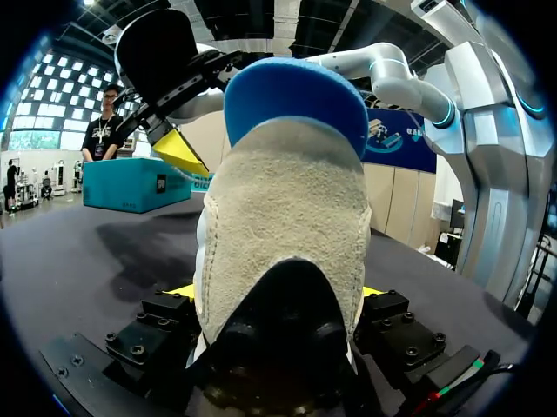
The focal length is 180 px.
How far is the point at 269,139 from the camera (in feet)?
0.21

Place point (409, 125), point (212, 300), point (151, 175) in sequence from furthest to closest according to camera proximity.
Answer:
point (409, 125) > point (151, 175) > point (212, 300)

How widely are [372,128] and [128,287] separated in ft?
7.05

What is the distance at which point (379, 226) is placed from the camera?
2.22 meters

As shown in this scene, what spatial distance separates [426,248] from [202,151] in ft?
10.82

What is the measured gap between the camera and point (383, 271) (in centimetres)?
21.7

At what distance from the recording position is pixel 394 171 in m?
2.06

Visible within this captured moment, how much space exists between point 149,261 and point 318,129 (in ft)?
0.72

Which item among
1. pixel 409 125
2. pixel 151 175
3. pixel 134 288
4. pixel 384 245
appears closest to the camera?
pixel 134 288

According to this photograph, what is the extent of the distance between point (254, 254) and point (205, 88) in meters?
0.16

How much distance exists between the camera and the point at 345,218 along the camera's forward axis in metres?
0.06

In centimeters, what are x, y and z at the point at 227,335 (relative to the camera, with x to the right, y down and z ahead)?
(-1.5, 3.8, 4.6)

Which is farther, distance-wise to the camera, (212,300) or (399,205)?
(399,205)

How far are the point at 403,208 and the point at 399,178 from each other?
1.353 ft

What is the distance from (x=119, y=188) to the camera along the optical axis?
0.35 m

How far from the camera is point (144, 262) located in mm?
169

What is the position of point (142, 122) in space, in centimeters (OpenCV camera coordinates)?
(-12.0, -8.1, 11.7)

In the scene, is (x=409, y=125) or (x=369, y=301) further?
(x=409, y=125)

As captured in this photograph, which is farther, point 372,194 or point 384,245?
point 372,194

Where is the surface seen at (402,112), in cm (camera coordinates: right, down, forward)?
(134.8, -107.8, 141.2)

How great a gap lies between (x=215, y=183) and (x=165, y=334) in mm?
60

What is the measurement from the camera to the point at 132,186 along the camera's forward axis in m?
0.36

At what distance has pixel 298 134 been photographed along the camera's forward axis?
0.211 feet
